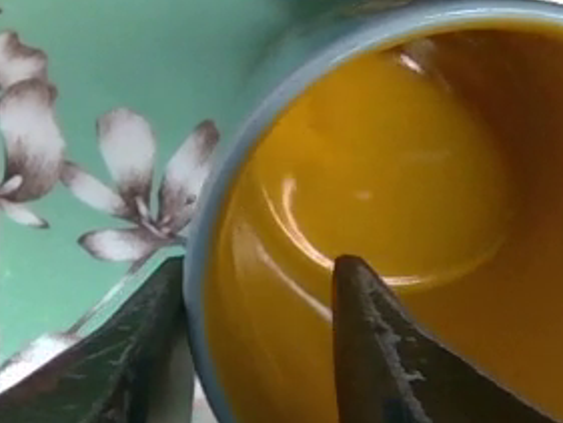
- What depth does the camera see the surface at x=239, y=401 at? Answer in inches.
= 5.2
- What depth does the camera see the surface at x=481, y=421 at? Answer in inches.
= 3.2
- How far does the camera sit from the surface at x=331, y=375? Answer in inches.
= 6.6
